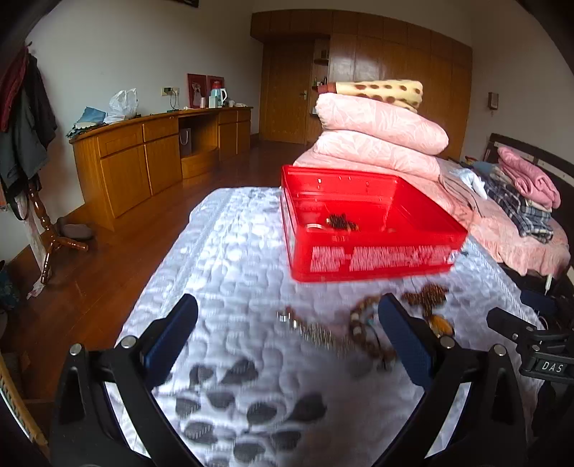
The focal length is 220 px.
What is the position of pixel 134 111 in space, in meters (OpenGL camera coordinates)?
(-1.111, 0.893, -1.110)

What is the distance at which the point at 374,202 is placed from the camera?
0.44 metres

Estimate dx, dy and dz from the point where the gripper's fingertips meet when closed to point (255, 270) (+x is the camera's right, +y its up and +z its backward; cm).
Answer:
(-3.8, -0.5, -12.4)

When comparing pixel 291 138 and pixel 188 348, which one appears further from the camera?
pixel 291 138

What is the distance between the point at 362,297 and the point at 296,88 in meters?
4.08

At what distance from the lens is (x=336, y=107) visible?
0.86 metres

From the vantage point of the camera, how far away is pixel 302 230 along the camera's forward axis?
20.7 cm

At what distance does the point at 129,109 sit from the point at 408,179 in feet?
5.82

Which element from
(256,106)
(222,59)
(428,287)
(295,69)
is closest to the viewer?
(428,287)

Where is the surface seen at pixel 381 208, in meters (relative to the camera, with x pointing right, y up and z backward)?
(0.201, 0.059, -0.446)

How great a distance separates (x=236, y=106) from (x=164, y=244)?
1.90 m

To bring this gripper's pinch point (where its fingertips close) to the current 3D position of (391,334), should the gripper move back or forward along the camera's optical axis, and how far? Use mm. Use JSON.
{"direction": "back", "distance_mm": 43}

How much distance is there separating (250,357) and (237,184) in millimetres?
1903

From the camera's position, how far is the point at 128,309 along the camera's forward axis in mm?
741

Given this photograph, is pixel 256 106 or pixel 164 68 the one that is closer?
pixel 164 68

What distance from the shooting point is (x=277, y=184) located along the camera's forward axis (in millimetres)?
1978

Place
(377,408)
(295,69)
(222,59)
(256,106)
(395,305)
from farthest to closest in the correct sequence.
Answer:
(256,106) → (295,69) → (222,59) → (377,408) → (395,305)

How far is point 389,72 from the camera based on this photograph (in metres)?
2.38

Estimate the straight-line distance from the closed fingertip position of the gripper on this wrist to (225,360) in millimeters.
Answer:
89

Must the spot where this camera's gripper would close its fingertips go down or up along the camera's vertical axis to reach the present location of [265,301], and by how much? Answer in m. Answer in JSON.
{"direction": "down", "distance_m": 0.031}

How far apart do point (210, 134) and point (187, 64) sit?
975mm

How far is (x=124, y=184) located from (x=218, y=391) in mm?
1525

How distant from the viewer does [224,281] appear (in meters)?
0.23

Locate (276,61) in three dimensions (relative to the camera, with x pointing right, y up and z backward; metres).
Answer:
(-0.225, 3.192, -3.117)

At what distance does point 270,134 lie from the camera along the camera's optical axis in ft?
12.74

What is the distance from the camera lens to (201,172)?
189.1 cm
